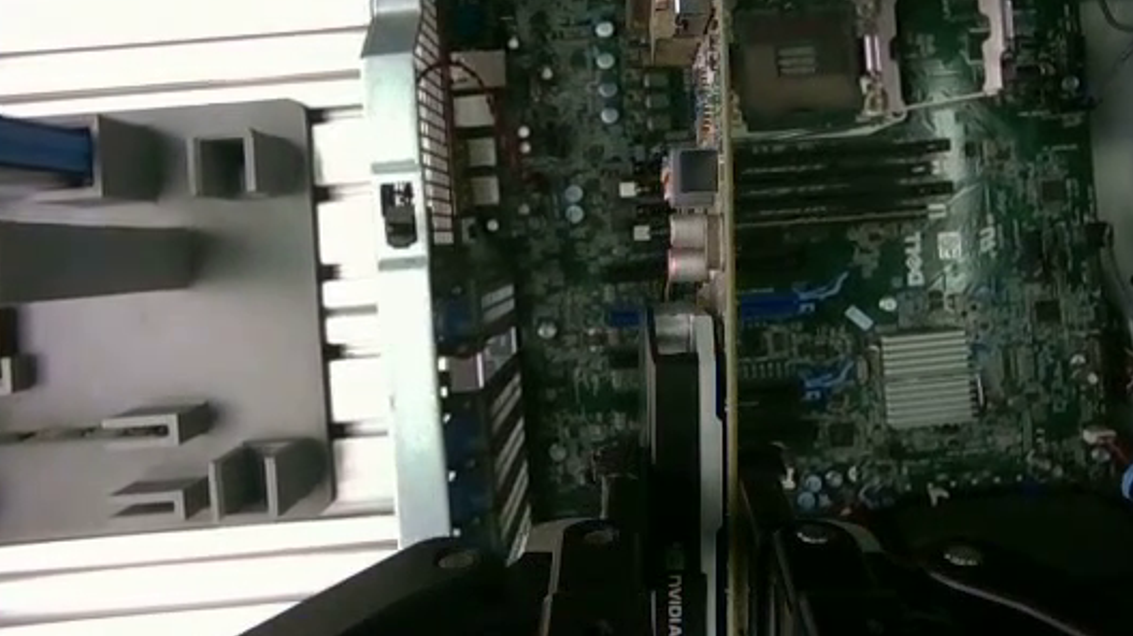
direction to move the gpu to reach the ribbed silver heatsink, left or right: right
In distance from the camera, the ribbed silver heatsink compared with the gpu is farther.
